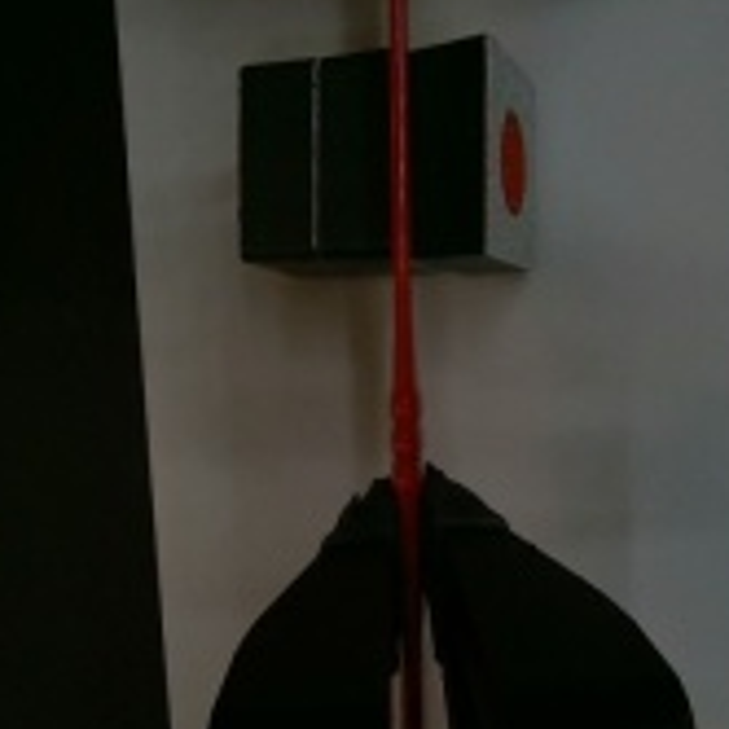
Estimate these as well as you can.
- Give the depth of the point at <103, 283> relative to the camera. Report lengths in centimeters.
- Seen from the camera, the point at <103, 283> lies at a depth of 23.2 cm.
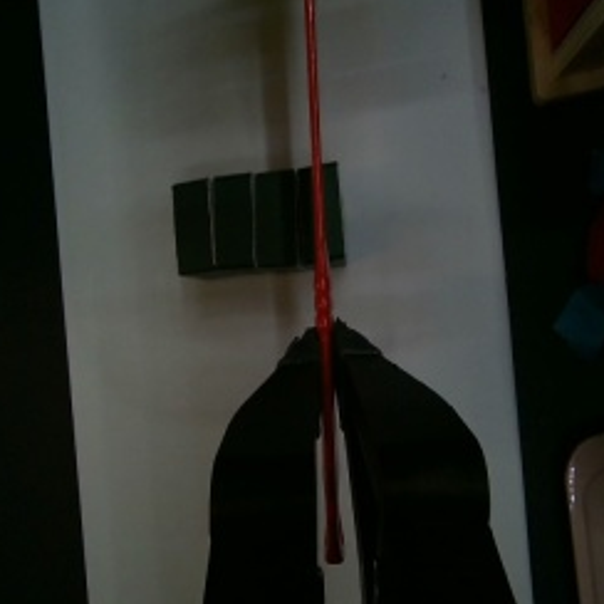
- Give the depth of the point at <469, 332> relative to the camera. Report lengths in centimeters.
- Seen from the camera, the point at <469, 332> lies at a depth of 21.2 cm.
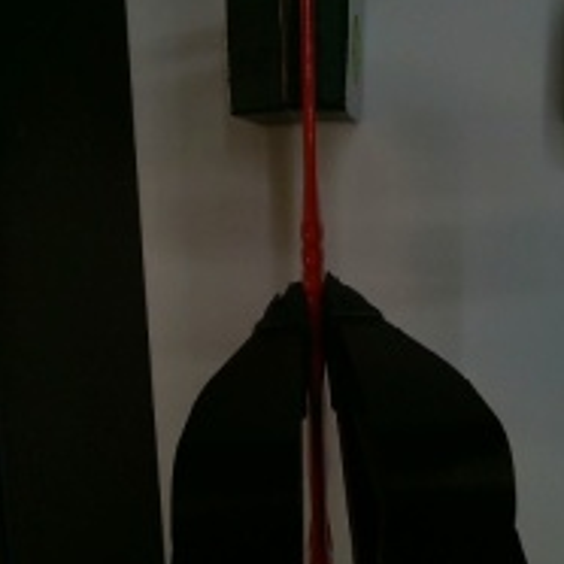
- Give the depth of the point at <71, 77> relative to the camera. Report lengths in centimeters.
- Seen from the camera, the point at <71, 77> lies at a depth of 23.0 cm.
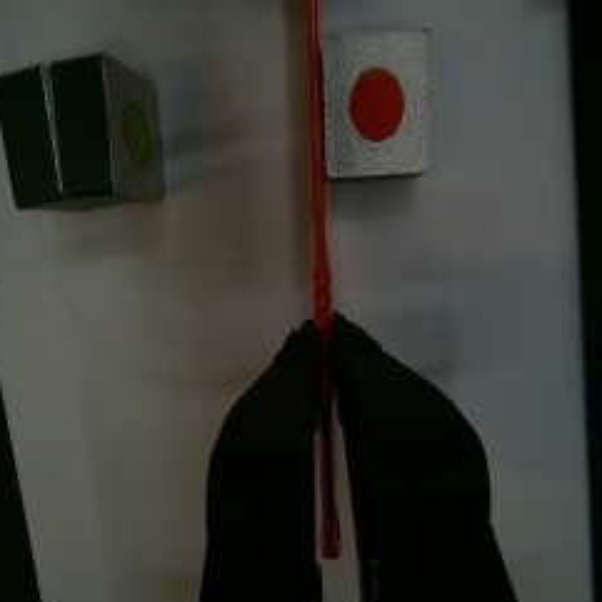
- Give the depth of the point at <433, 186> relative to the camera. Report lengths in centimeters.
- Seen from the camera, the point at <433, 186> lies at a depth of 17.8 cm.
